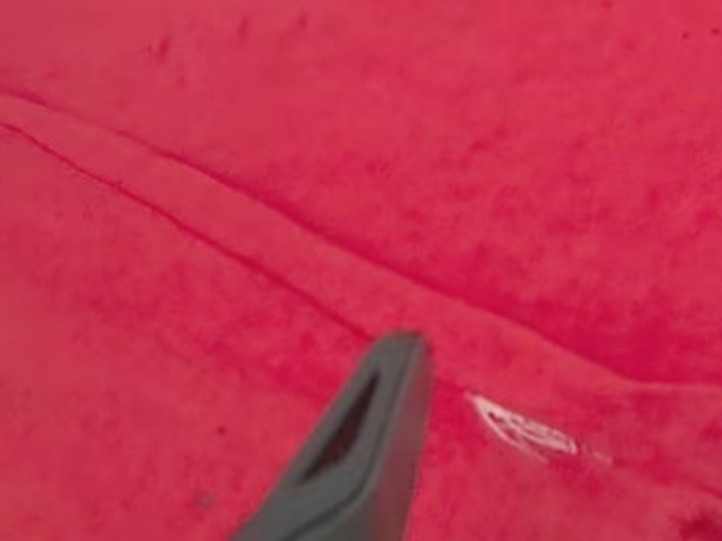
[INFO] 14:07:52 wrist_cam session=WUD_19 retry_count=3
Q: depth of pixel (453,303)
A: 166 mm
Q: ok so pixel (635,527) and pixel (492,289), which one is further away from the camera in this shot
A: pixel (492,289)
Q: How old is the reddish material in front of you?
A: Can't tell from a photo.
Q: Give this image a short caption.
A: Grey gripper tip over pinkish-red surface
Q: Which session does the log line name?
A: The session is WUD_19.
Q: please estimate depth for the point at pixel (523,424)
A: 153 mm
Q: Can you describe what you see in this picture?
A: A close-up shows the tip of a grey gripper finger in front of a pinkish-red surface with long diagonal lines and a small white patch.
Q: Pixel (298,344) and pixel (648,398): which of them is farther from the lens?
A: pixel (298,344)
